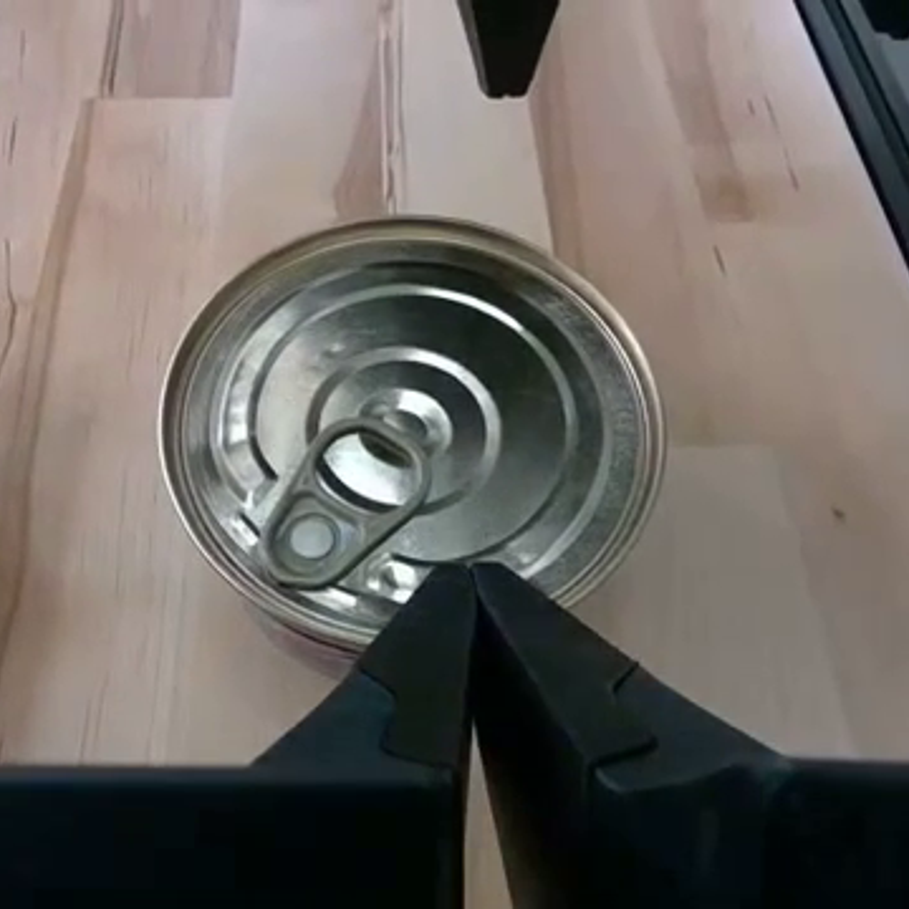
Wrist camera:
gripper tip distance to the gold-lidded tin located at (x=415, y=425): 0.04m.
